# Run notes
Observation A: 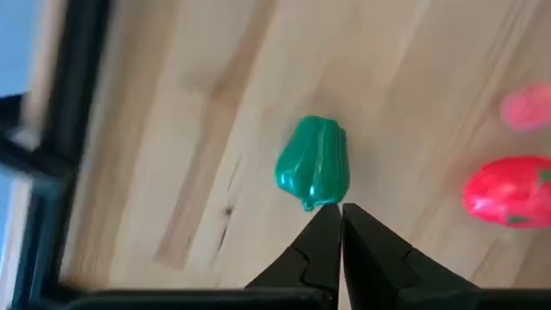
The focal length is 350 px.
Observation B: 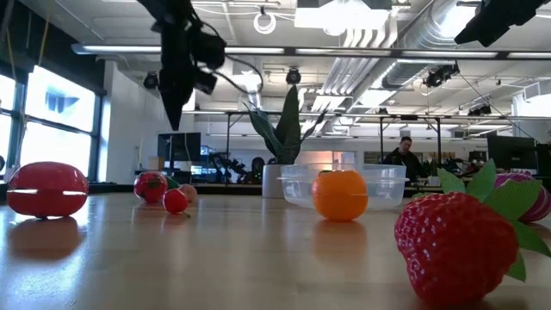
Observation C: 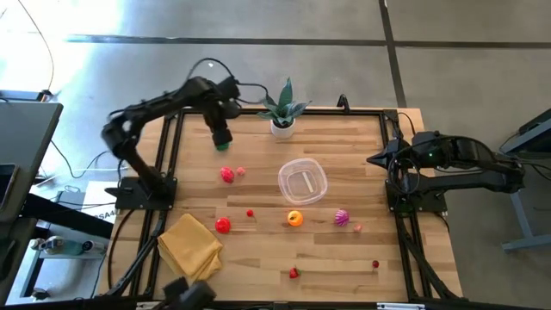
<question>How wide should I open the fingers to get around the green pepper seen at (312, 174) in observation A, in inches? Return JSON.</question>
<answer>{"estimate_in": 1.8}</answer>
